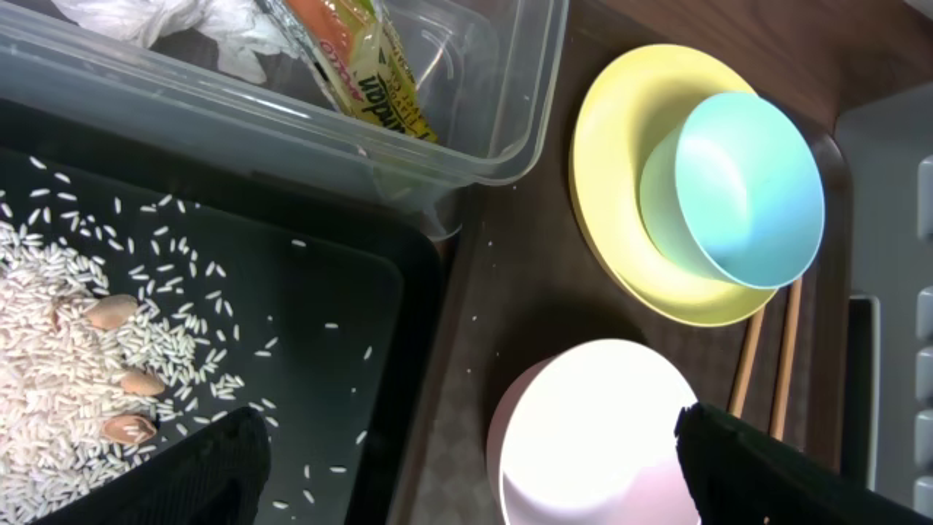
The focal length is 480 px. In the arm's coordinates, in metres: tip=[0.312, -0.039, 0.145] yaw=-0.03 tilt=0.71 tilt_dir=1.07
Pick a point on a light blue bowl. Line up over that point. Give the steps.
Light blue bowl: at (734, 209)
Where the gripper would land: (357, 377)
Offset right in the image ≈ 0.246 m
Offset up in the image ≈ 0.108 m
Image right, in the arm's axes = (cos(yaw), sin(yaw)) = (cos(-0.03), sin(-0.03)) = (1.000, -0.030)
Image up, in the arm's axes = (-sin(yaw), cos(yaw)) = (0.030, 1.000)
Move = offset right × image right + offset up × image up = 0.246 × (1.000, -0.030) + 0.108 × (0.030, 1.000) = (0.249, 0.101) m
Target = tip + move = (0.312, -0.039) + (0.249, 0.101) = (0.561, 0.062) m
Distance to move = √(0.249² + 0.101²) = 0.269 m
Already lined up (within 0.02 m)? 0.269 ≥ 0.02, so no
